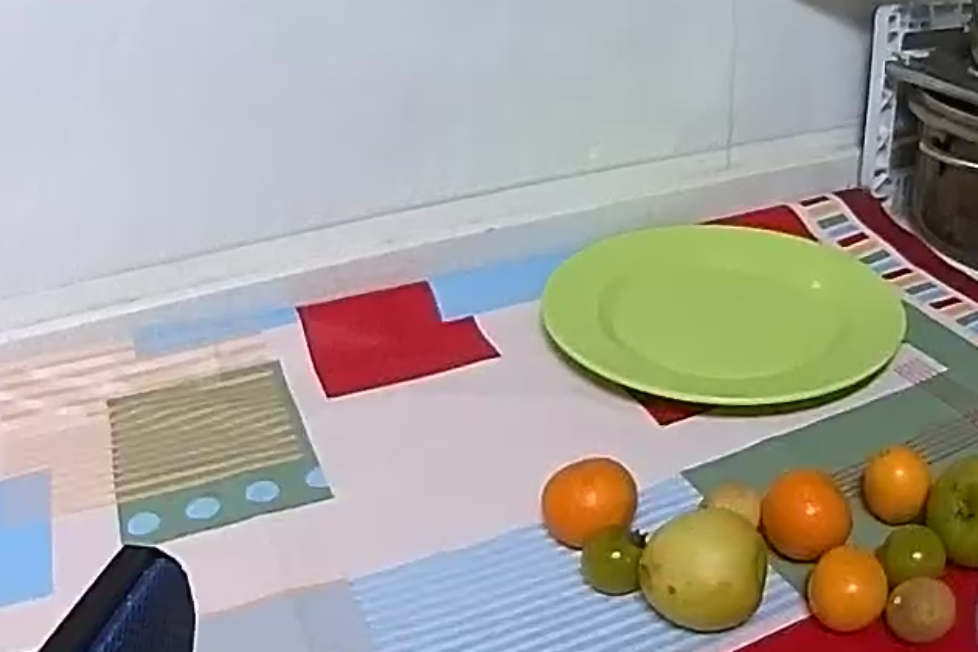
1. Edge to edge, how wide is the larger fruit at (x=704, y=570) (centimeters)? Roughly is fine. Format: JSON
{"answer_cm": 5}
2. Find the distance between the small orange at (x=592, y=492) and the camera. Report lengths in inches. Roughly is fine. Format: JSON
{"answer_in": 16}
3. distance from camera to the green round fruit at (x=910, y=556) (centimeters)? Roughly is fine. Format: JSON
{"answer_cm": 37}
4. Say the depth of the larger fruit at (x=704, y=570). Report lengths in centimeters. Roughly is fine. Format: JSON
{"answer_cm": 35}
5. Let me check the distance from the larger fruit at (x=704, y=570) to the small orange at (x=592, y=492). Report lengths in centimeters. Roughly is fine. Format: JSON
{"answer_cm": 7}
